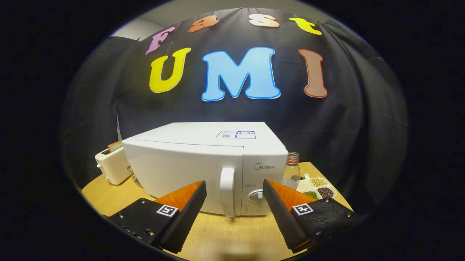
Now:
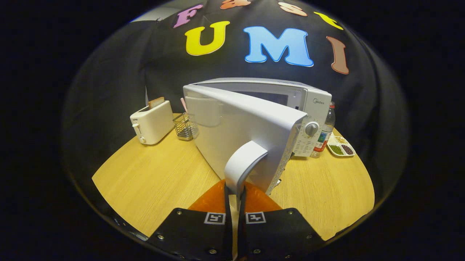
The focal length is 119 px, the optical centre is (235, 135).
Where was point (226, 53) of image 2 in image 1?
[184, 90]
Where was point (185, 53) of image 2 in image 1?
[148, 88]
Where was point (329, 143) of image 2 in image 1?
[300, 191]
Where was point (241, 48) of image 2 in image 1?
[199, 82]
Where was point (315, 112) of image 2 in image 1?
[260, 178]
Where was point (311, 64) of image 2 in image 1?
[278, 94]
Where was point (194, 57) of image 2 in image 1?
[155, 94]
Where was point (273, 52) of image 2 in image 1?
[231, 84]
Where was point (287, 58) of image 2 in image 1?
[247, 91]
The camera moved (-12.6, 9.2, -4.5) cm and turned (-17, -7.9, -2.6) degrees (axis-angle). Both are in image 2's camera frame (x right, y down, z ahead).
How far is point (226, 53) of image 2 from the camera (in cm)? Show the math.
Same point in image 1: (184, 90)
Lens distortion: too large to triangulate
Estimated depth ≈ 49.2 cm
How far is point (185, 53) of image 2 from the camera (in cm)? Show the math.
Same point in image 1: (148, 88)
Lens distortion: too large to triangulate
Estimated depth ≈ 51.8 cm
